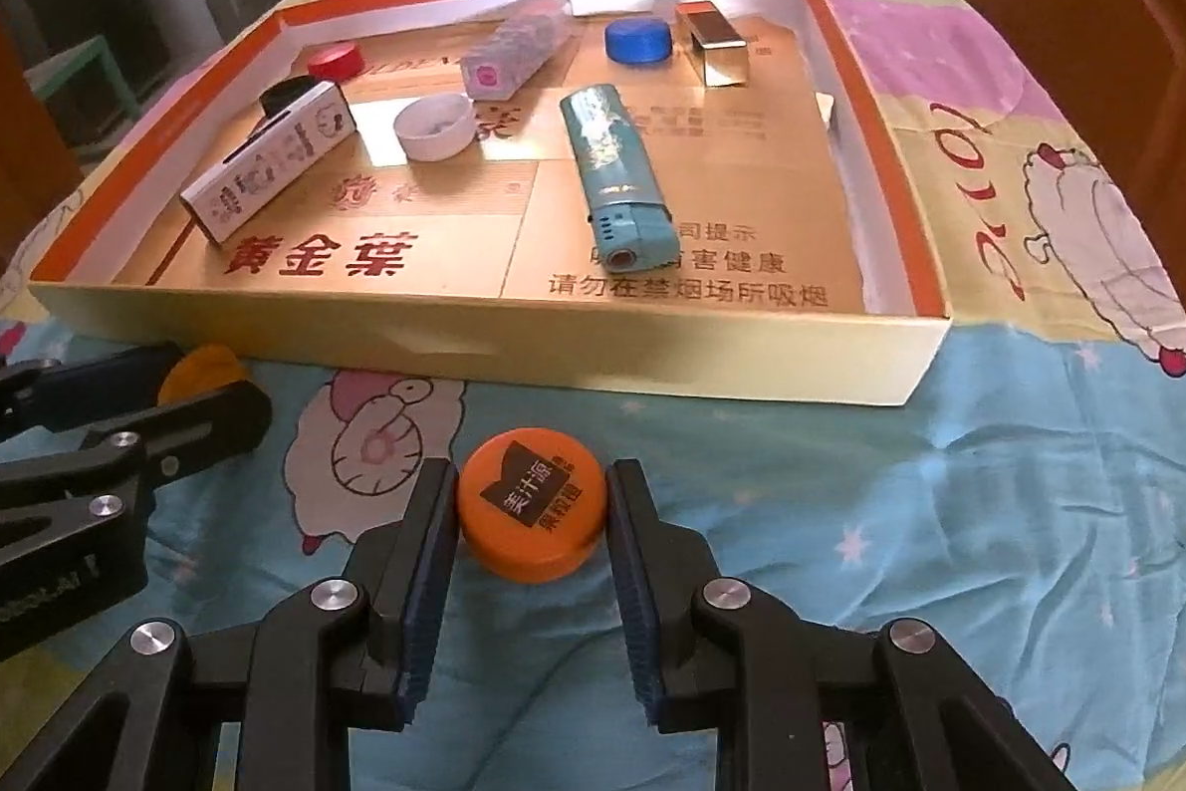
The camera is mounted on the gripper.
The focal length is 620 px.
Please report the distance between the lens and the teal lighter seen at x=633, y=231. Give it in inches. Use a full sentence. The depth of the teal lighter seen at x=633, y=231 is 6.5 inches.
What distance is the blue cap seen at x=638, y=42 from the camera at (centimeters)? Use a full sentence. Relative to the camera, the blue cap seen at x=638, y=42 sits at a depth of 24.3 centimeters.
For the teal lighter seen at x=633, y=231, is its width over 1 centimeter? Yes.
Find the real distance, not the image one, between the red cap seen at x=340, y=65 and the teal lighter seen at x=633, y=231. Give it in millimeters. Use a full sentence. distance from the red cap seen at x=340, y=65 to the teal lighter seen at x=633, y=231 is roughly 208 millimeters
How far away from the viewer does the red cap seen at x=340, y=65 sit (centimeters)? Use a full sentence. The estimated depth of the red cap seen at x=340, y=65 from the camera is 28.9 centimeters.
